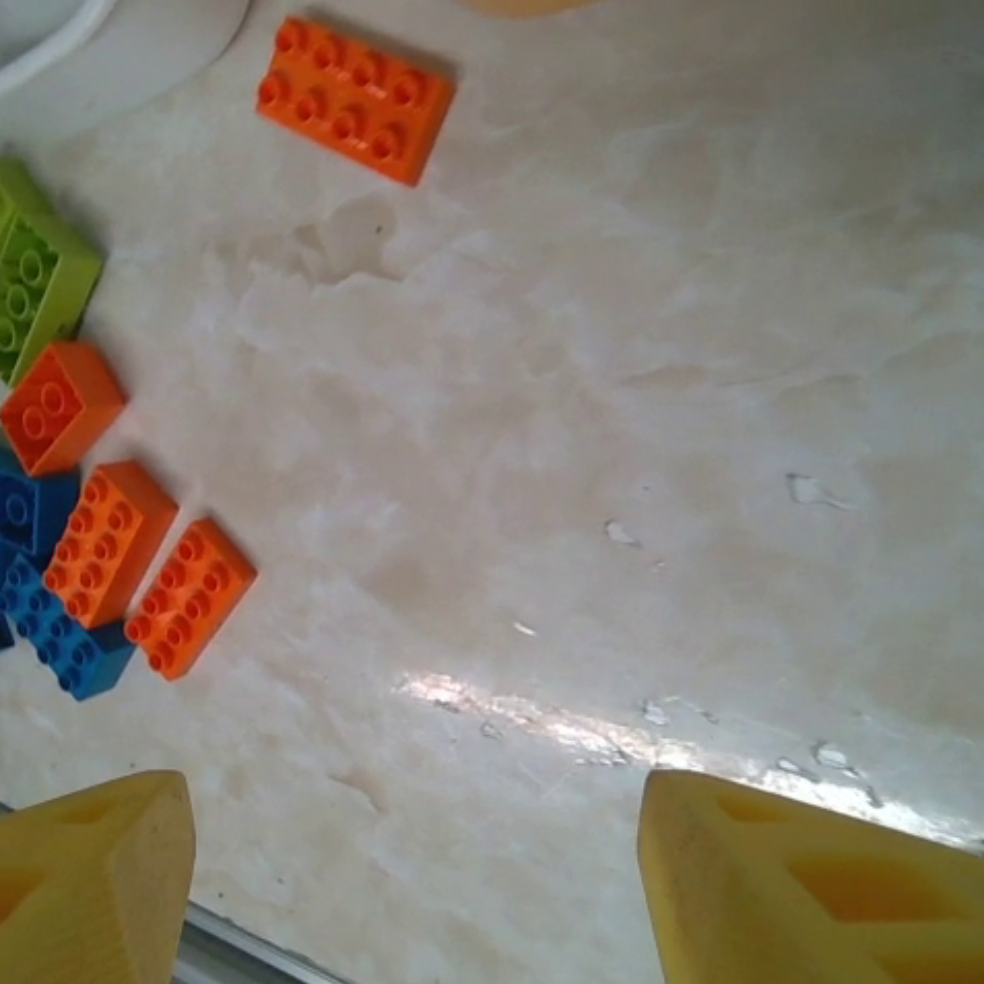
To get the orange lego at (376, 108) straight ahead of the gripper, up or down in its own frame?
up
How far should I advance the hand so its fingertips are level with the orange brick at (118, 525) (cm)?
21.0
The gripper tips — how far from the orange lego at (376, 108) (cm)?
21.8
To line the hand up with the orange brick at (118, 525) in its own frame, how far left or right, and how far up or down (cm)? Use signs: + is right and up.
-11.3, -7.1
